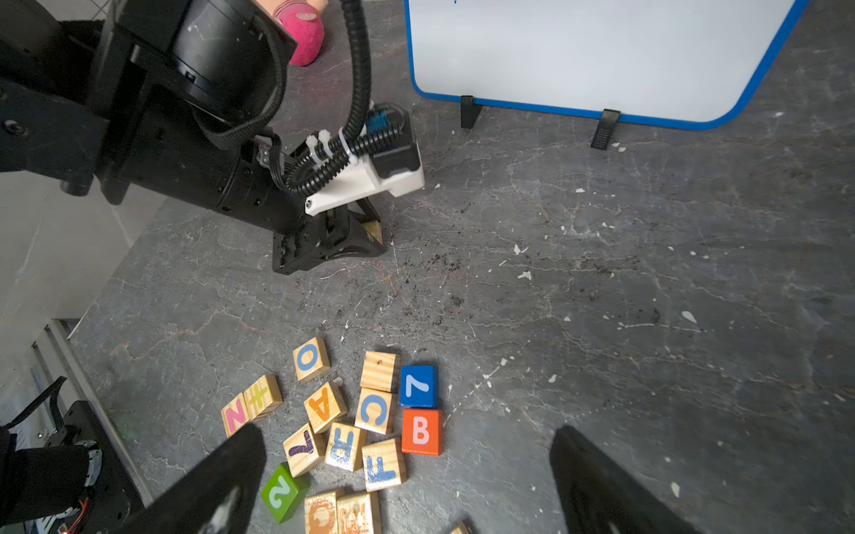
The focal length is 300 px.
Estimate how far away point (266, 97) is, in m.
0.17
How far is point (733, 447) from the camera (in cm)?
18.3
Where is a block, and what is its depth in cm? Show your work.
Position in the image: (324, 406)
Endpoints: (313, 393), (336, 420)
Span in the image = sqrt((336 - 313)^2 + (420 - 393)^2) = 35 px
Actual span ≈ 3.1 cm
Depth = focal length * actual span / span in the image = 300 * 3.1 / 35 = 26.6 cm
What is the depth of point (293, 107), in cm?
49.0
